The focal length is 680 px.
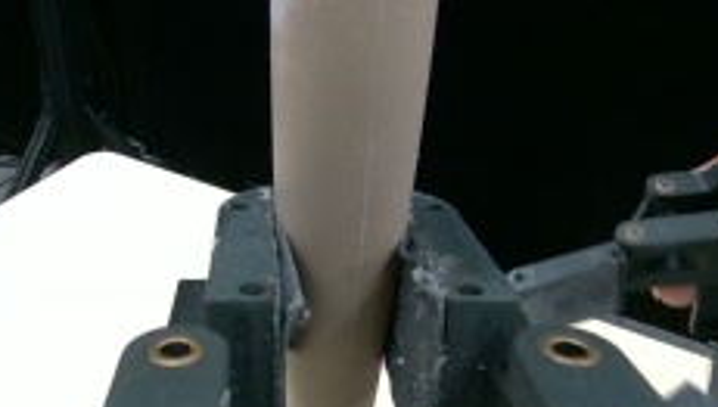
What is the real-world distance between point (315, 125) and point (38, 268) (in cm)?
48.0

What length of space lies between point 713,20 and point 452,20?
35.6cm

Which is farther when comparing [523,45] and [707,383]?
[523,45]

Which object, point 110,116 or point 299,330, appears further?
point 110,116

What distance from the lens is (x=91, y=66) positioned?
1463 mm

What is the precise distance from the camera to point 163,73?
1.418 m

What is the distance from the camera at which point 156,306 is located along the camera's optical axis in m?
0.473

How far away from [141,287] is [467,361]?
0.446m

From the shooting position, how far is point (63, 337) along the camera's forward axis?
43.7 cm

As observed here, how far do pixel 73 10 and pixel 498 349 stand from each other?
146.1 centimetres

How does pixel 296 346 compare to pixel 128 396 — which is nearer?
pixel 128 396

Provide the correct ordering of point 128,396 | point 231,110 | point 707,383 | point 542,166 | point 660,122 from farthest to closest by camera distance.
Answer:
1. point 231,110
2. point 542,166
3. point 660,122
4. point 707,383
5. point 128,396

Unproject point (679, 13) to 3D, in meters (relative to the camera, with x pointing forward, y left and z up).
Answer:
(0.968, -0.430, 0.258)

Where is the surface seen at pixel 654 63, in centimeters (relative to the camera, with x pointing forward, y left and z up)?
(101.2, -41.5, 20.0)

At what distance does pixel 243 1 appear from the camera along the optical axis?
48.95 inches

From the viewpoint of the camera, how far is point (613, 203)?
1.139 m

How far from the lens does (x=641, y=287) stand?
0.667 feet

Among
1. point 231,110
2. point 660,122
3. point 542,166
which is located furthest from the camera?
point 231,110

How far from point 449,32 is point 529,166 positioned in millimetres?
262

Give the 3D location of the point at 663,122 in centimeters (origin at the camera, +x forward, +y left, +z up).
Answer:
(104.7, -44.2, 11.9)

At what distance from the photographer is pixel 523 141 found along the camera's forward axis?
1151mm

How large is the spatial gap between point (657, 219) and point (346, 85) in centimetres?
14.9

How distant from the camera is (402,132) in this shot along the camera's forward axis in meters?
0.086
